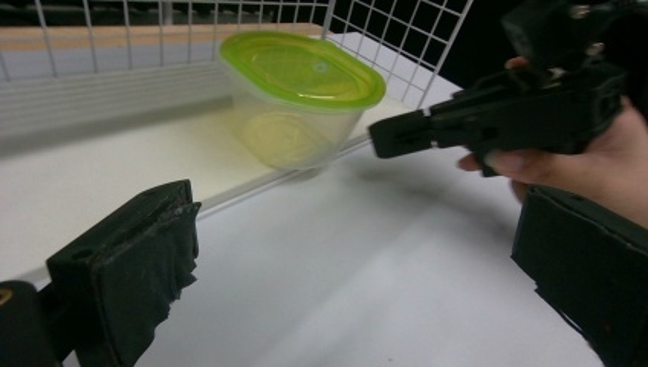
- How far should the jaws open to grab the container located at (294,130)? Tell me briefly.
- 9 cm wide.
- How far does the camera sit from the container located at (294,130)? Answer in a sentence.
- Its depth is about 20 cm.
